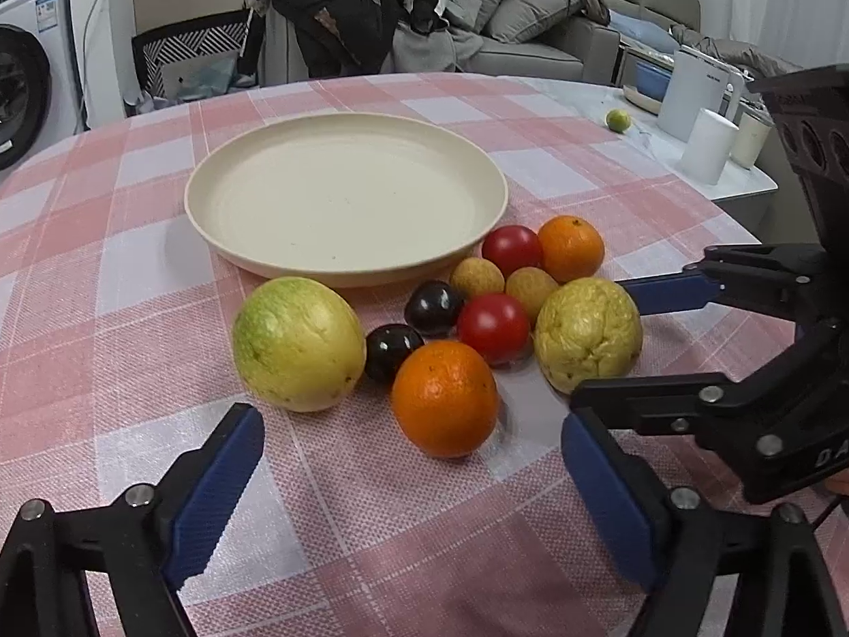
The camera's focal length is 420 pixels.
The span of the orange located at (446,400) from edge to edge is 3.4 centimetres.
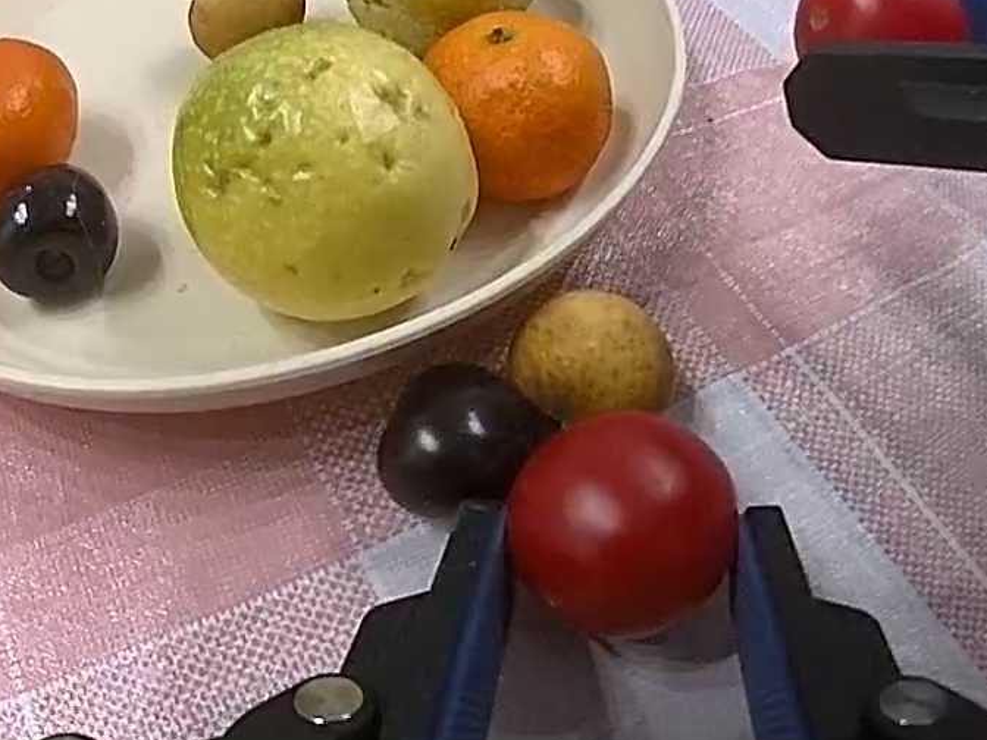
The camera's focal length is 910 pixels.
The span of the red tomato located at (624,504) from edge to edge is 3.0 centimetres.
